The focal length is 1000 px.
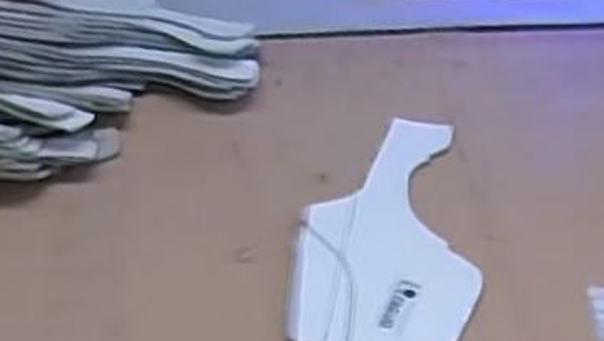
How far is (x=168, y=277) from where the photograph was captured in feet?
1.638

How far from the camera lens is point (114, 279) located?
49.9cm

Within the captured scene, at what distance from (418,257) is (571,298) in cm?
7.5

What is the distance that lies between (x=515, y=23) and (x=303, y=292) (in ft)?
0.925

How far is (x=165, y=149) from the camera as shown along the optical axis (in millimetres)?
570

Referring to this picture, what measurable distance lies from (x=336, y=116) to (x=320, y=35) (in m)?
0.087

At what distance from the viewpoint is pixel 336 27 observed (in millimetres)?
678

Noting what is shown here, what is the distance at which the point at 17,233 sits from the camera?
1.702ft

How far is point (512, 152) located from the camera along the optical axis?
57.1cm

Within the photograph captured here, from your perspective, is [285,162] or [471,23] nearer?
[285,162]

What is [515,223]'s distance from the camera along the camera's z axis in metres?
0.530

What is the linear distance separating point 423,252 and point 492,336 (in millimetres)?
58

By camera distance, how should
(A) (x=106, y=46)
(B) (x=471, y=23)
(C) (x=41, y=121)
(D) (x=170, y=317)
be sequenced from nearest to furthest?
1. (D) (x=170, y=317)
2. (C) (x=41, y=121)
3. (A) (x=106, y=46)
4. (B) (x=471, y=23)

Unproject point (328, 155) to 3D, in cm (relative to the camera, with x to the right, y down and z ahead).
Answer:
(1.5, -0.8, 57.0)

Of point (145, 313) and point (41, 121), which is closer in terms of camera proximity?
point (145, 313)

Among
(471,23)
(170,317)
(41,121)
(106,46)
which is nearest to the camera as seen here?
(170,317)

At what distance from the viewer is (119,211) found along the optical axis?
0.535 metres

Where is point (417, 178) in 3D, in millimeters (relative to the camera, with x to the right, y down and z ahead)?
(63, 5, 557)

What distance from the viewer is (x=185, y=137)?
1.895 ft

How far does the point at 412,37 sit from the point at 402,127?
0.310 feet

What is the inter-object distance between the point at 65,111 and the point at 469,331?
245mm

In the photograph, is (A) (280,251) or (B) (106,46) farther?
(B) (106,46)

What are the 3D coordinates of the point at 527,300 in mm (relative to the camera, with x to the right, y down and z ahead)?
(109, 63, 492)
